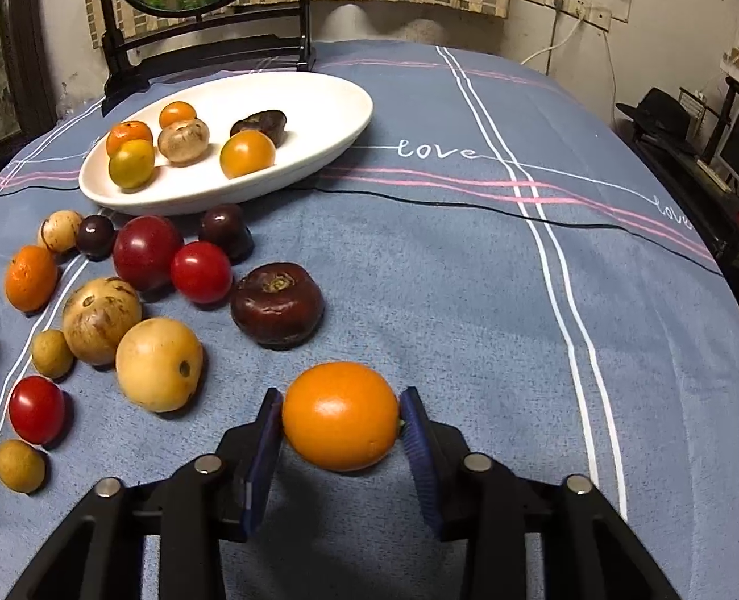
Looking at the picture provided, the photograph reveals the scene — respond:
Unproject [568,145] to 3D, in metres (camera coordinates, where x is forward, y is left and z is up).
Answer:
(0.289, -0.204, 0.156)

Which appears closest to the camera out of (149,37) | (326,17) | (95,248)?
(95,248)

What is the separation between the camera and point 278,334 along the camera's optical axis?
13.9cm

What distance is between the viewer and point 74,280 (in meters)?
0.17

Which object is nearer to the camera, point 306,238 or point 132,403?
point 132,403

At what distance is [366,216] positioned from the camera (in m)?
0.20

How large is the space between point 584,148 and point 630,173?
61 millimetres

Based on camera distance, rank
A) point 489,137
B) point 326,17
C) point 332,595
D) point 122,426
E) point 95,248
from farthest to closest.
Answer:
1. point 326,17
2. point 489,137
3. point 95,248
4. point 122,426
5. point 332,595

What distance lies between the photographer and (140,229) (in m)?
0.15

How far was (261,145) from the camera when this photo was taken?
197 millimetres

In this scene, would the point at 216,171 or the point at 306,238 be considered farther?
the point at 216,171

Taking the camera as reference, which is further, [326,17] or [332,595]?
[326,17]

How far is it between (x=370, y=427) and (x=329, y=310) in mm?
75

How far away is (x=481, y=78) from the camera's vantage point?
0.40 meters

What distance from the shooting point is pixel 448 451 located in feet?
0.27

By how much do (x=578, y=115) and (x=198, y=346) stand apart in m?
0.51

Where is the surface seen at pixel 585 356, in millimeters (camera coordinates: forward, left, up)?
(150, -109, -27)

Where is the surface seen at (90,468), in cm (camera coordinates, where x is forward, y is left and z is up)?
(10.1, 11.9, -7.3)

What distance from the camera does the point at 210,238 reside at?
0.16 m

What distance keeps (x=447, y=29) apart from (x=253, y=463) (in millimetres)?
1214

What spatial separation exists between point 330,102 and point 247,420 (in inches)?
11.25

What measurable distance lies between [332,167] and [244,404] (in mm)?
178

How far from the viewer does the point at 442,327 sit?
0.517 feet
